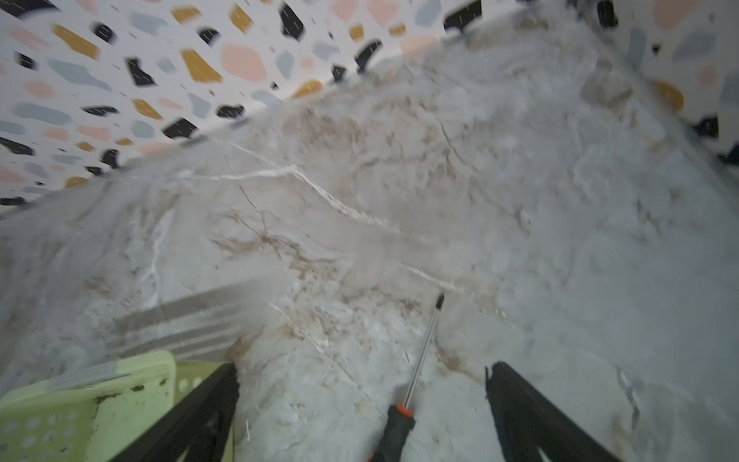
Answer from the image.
**Which side of the screwdriver near x=416, y=368 do I put my fingers on to slide it farther from the gripper, left or right, in the camera view?**
Left.

**After turning this image 90 degrees to the right, is the bin near x=79, y=403 in the bottom or top half?**
Top.

